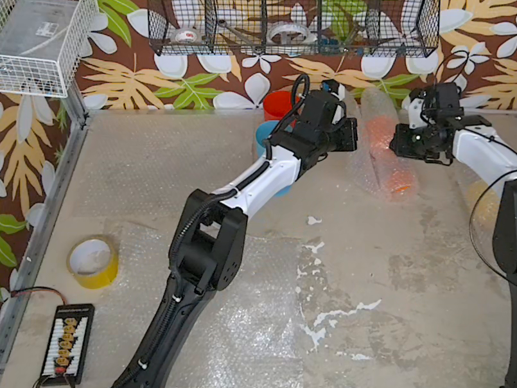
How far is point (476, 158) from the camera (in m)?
0.732
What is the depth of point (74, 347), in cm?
84.6
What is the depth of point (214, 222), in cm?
69.8
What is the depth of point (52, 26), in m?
0.882
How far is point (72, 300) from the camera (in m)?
0.911
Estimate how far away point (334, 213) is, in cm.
103.7
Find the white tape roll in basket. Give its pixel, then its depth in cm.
(287, 27), 100.0 cm
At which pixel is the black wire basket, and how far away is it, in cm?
(231, 2), 101.9 cm
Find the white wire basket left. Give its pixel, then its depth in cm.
(28, 31), 87.5 cm
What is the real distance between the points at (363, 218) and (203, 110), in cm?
53.0
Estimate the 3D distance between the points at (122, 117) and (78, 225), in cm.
32.3
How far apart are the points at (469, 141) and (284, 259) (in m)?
0.416
